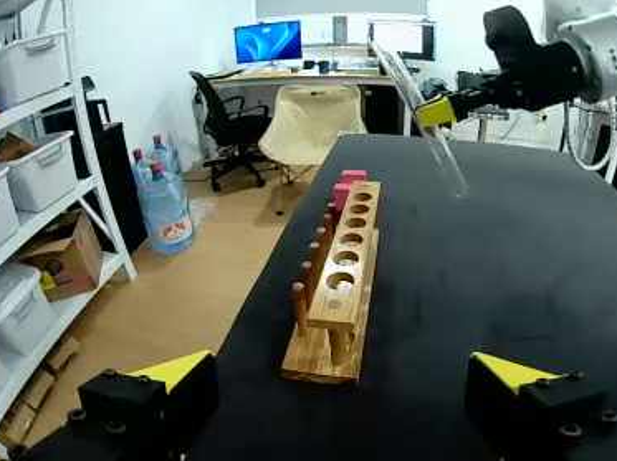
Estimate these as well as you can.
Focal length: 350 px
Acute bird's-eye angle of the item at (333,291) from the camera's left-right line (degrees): 75
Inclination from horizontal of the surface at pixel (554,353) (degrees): 0
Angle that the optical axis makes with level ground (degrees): 31
